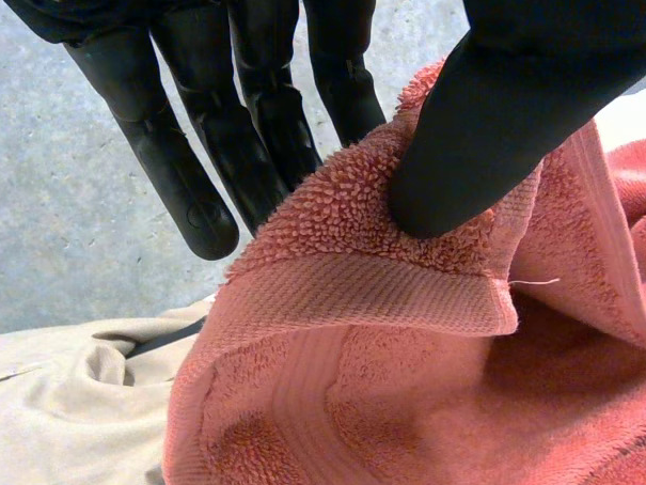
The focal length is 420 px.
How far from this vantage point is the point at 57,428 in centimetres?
21.5

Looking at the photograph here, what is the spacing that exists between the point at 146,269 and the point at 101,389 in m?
0.400

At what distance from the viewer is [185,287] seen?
25.20 inches

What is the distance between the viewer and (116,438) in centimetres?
21.4

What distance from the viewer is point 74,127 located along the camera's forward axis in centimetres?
55.0

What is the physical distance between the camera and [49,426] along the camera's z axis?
0.216m

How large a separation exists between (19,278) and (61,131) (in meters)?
0.201

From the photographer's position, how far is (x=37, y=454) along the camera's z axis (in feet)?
0.681

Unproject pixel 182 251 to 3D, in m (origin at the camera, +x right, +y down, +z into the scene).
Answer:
(-0.212, 0.014, 0.631)

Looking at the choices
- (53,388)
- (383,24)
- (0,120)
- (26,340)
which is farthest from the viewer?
(383,24)

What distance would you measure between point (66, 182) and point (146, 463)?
18.77 inches

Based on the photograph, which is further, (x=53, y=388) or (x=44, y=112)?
(x=44, y=112)

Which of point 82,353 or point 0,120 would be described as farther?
point 0,120

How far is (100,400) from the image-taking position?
9.22 inches

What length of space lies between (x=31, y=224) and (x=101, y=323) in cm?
30.4

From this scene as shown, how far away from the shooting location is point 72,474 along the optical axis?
0.201m

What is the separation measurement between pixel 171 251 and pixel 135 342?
0.309 m

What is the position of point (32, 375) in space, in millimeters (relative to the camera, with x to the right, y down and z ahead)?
(-182, 83, 259)

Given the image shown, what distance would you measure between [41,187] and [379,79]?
1.761ft

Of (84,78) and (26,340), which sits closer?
(26,340)

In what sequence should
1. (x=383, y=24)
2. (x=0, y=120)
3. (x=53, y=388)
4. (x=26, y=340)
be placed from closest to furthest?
1. (x=53, y=388)
2. (x=26, y=340)
3. (x=0, y=120)
4. (x=383, y=24)

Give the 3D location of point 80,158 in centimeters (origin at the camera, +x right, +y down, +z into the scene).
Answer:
(-32.3, -11.2, 55.9)

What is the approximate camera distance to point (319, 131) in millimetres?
692
